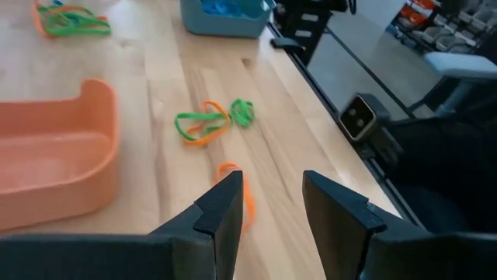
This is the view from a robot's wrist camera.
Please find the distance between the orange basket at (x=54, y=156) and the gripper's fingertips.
20.5 centimetres
